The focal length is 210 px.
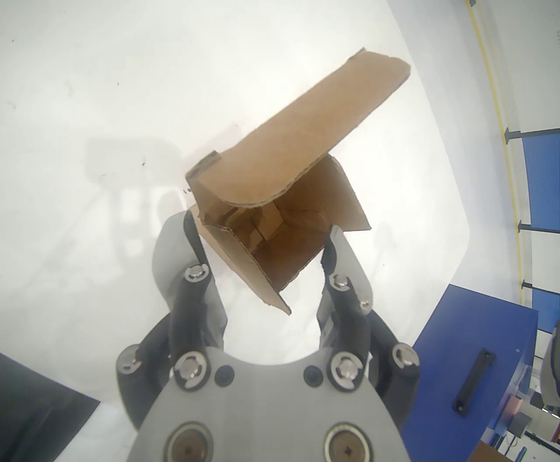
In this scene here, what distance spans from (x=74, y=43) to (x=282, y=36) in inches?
7.53

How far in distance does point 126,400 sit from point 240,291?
172mm

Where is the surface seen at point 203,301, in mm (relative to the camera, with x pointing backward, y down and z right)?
(-79, 27, -26)

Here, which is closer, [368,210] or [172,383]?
[172,383]

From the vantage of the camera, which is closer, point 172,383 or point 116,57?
point 172,383

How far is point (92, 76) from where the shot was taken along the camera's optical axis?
151mm

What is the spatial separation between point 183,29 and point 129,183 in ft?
0.47

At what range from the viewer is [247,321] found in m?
0.24

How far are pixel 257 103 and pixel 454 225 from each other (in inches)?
19.05

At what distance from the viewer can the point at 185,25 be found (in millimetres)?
174

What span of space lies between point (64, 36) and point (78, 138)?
0.08 metres

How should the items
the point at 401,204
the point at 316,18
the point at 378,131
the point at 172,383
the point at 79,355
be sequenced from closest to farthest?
the point at 172,383, the point at 79,355, the point at 316,18, the point at 378,131, the point at 401,204

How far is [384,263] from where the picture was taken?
13.58 inches

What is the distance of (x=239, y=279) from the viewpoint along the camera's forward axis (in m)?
0.23

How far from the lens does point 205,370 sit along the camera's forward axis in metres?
0.06

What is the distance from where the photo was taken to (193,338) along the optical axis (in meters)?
0.07

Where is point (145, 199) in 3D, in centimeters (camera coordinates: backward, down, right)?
(-18.2, -2.8, -11.2)

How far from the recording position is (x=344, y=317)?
0.08m

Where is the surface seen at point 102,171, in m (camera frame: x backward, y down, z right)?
(-0.165, -0.049, -0.138)

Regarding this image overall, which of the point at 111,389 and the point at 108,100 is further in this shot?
the point at 111,389

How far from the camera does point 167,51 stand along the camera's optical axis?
172 mm

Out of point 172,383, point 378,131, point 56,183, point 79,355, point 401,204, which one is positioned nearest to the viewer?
point 172,383

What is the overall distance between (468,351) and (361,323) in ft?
1.87
